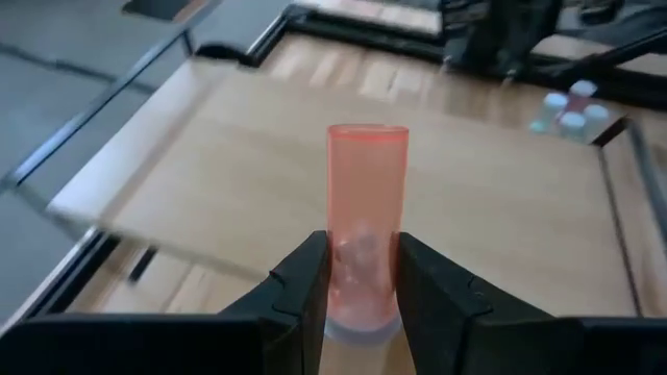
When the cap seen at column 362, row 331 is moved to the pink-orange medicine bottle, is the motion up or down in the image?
Up.

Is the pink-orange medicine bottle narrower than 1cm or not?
No.

